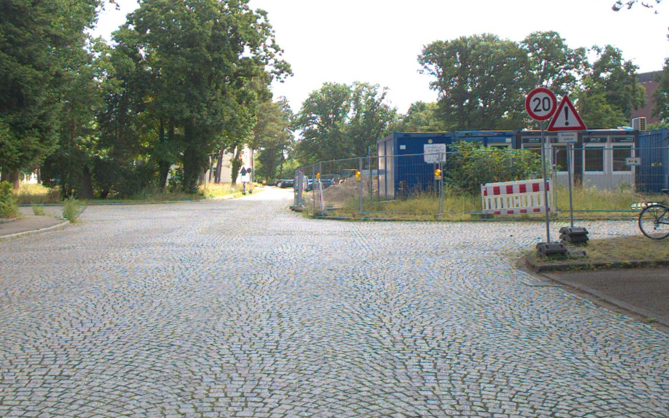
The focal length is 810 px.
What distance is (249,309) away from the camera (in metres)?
9.26

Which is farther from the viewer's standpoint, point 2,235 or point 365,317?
point 2,235

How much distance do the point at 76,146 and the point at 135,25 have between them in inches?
393

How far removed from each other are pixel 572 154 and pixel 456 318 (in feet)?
82.7

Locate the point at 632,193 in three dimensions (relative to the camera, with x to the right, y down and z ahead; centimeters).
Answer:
(1088, -55, 3002)

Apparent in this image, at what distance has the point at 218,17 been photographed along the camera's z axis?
60224 mm

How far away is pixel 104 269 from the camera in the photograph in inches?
525

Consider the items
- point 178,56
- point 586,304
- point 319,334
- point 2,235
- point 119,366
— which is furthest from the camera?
point 178,56

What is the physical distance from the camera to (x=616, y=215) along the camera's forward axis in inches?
938

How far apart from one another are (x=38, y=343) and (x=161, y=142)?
60.9m

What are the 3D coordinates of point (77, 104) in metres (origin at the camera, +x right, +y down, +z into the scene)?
(-17.25, -6.66, 53.18)

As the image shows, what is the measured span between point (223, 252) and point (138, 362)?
9.79 m

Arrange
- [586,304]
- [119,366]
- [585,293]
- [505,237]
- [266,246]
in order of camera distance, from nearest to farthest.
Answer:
[119,366] → [586,304] → [585,293] → [266,246] → [505,237]

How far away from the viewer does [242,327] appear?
8261 millimetres

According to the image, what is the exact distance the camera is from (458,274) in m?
13.3

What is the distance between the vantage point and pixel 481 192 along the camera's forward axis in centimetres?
2996

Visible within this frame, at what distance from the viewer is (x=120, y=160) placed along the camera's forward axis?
60926 mm

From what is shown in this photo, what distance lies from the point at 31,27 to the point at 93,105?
99.2 ft

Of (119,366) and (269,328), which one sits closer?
(119,366)

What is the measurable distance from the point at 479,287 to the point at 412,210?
1693 cm

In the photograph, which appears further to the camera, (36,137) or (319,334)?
(36,137)

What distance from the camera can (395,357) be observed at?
6999 millimetres

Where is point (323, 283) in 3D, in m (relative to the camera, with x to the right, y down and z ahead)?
(-0.16, 1.02, 11.69)
